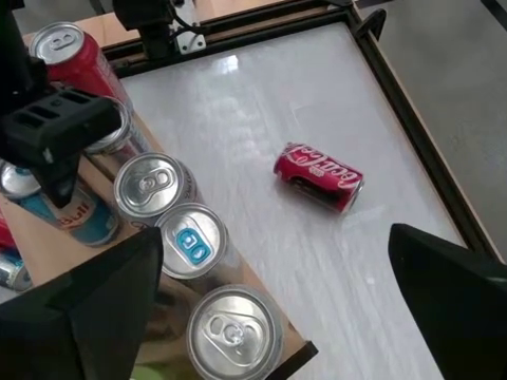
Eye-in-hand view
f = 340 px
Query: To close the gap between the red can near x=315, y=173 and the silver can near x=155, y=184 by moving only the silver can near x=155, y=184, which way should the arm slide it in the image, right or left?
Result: right
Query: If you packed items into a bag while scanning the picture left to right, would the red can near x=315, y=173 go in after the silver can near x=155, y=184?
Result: yes
